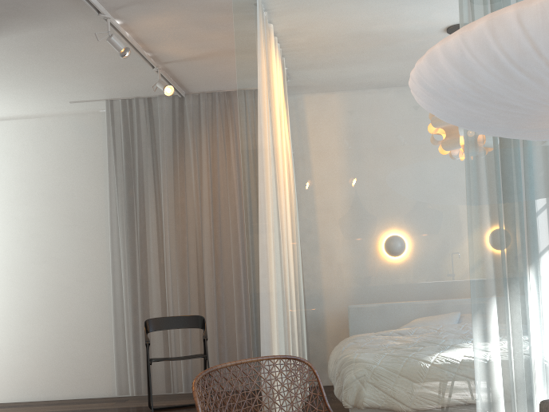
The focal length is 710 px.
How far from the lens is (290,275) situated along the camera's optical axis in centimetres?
342

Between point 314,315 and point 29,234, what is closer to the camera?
point 314,315

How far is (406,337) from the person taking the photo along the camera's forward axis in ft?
10.9

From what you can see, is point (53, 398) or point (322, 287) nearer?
point (322, 287)

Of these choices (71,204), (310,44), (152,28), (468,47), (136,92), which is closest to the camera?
(468,47)

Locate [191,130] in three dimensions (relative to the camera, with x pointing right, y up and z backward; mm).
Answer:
(-750, 684, -6594)

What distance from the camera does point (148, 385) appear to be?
19.0 feet

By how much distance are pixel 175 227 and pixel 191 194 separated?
334mm

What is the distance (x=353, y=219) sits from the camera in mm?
3408

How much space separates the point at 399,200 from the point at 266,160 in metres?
0.68

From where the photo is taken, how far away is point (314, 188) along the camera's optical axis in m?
3.45

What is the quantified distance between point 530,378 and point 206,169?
156 inches

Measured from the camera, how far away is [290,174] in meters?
3.47

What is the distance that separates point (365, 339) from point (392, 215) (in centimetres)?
61

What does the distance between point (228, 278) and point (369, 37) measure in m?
3.45

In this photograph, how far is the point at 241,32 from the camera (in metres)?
3.57

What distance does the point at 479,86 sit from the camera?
6.55 ft

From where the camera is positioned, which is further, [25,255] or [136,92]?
[25,255]

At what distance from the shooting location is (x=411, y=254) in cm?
336

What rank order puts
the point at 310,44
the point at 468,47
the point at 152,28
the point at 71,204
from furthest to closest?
the point at 71,204 → the point at 152,28 → the point at 310,44 → the point at 468,47

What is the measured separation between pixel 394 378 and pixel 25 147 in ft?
16.7

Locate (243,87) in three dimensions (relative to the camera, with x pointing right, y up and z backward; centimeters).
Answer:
(-15, 58, -354)

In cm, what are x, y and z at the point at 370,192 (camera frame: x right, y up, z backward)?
(47, 6, -341)
